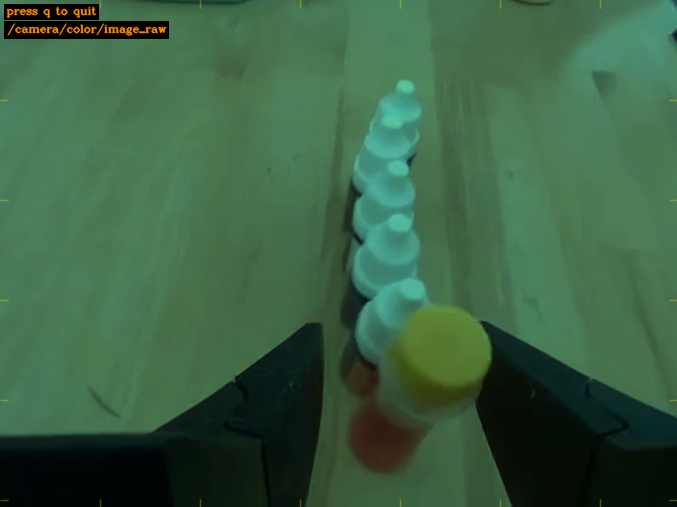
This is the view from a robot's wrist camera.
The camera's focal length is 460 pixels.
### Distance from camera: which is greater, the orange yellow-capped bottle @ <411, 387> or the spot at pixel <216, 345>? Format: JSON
{"value": "spot at pixel <216, 345>"}

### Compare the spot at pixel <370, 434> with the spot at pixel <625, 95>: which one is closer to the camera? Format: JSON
{"value": "spot at pixel <370, 434>"}

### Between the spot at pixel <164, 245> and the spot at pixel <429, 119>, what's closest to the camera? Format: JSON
{"value": "spot at pixel <164, 245>"}

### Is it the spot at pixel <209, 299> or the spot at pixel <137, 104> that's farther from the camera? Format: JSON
{"value": "spot at pixel <137, 104>"}

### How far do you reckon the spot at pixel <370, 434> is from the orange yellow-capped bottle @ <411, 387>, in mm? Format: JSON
{"value_mm": 45}

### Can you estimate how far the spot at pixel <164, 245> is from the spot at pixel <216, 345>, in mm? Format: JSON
{"value_mm": 43}

